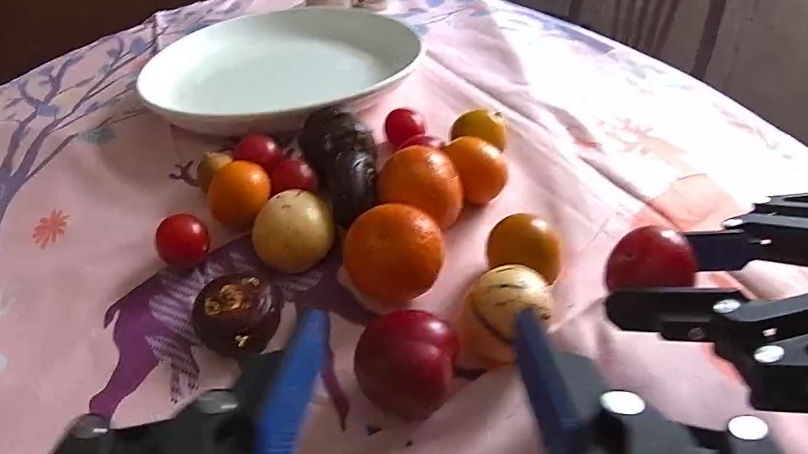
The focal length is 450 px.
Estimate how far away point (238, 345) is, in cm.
17.1
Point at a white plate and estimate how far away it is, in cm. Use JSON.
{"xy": [256, 70], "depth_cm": 39.2}
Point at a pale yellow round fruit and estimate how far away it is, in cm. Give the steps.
Position in the image: (293, 234)
Edge pixels: (271, 266), (317, 196)
Size in the image = sqrt((317 - 271)^2 + (266 - 196)^2) = 84 px
Real size: about 4.2 cm
Distance = focal length * real size / size in the image = 450 * 4.2 / 84 = 22.5 cm
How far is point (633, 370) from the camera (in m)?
0.175
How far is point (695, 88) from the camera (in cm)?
40.5
